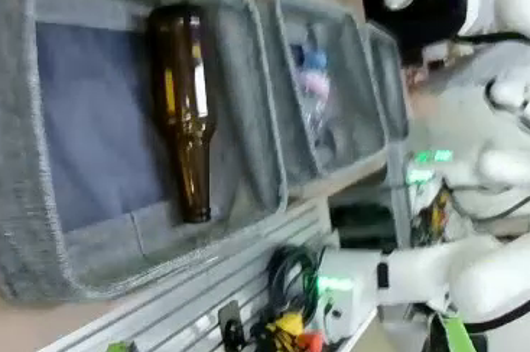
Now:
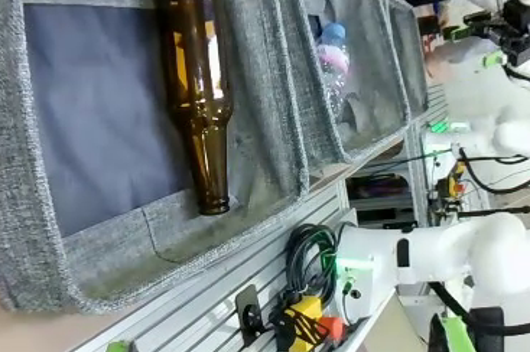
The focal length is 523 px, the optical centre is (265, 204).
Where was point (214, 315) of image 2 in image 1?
[197, 327]
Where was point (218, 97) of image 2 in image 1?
[203, 115]
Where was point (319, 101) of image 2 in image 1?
[298, 122]
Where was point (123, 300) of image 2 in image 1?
[113, 287]
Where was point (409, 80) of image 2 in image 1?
[388, 106]
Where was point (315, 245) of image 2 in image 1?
[297, 265]
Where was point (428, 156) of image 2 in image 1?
[410, 185]
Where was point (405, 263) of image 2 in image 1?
[385, 284]
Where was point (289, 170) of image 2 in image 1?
[269, 185]
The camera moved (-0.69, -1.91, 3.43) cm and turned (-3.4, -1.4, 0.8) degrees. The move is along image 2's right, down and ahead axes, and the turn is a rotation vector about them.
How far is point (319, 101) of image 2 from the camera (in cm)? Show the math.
Same point in image 1: (298, 122)
Lens distortion: small
With the camera's turn undone = (298, 122) rotated by (3.4, 1.4, -0.8) degrees = (310, 89)
Shift in y = 89 - 101 = -12 px
Pixels from centre = 89 - 204 = -115 px
Depth = (focal length * move down - pixels from centre * move ahead) / shift = (523 * (-1.91) - (-115) * 3.43) / (-12) = (-998.93 - (-394.45)) / (-12) = -604.48 / (-12) = 50.4 cm
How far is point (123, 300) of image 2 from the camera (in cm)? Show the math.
Same point in image 1: (113, 287)
Lens distortion: too large to triangulate
Depth by eye ~ 26.6 cm
